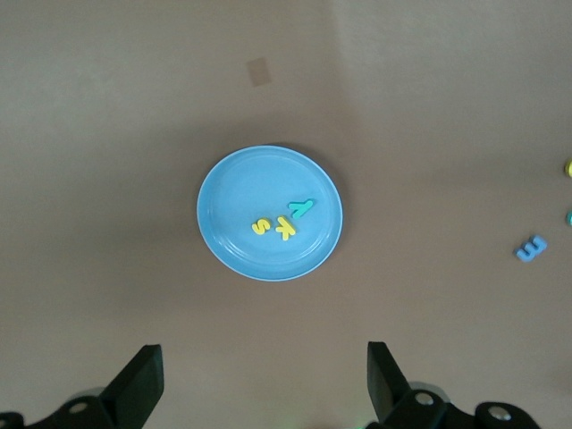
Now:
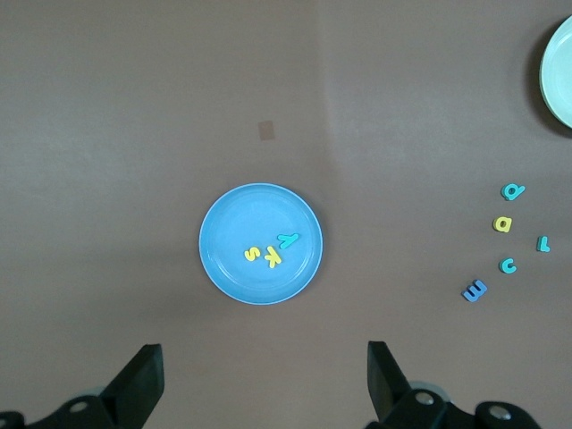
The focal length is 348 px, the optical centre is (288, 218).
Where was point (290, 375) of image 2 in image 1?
[316, 342]
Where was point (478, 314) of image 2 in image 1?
[532, 273]
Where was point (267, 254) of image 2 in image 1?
[278, 225]
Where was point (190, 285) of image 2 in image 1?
[198, 262]
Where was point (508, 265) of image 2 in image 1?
out of view
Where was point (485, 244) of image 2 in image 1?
[550, 193]
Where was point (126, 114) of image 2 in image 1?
[81, 72]
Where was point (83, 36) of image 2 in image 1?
out of view
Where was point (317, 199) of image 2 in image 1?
[333, 156]
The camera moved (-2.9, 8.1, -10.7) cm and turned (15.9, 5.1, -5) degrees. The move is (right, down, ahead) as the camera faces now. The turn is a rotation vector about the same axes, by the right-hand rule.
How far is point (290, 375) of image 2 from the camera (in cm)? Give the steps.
Match in image 1: (316, 342)
Lens distortion: small
With the camera's turn undone = (316, 342) rotated by (-15.9, -5.1, 5) degrees = (269, 467)
Shift in y = 467 - 375 = 92 px
Pixels from centre = 467 - 218 = 249 px
Depth = (focal length * move down - pixels from centre * move ahead) / shift = (348 * 8.1 - 249 * (-10.7)) / 92 = (2818.8 - (-2664.3)) / 92 = 5483.1 / 92 = 59.6 cm
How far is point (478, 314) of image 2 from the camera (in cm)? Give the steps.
Match in image 1: (532, 273)
Lens distortion: small
With the camera's turn undone = (532, 273) rotated by (-15.9, -5.1, 5) degrees = (498, 394)
Shift in y = 394 - 314 = 80 px
Pixels from centre = 394 - 218 = 176 px
Depth = (focal length * move down - pixels from centre * move ahead) / shift = (348 * 8.1 - 176 * (-10.7)) / 80 = (2818.8 - (-1883.2)) / 80 = 4702 / 80 = 58.8 cm
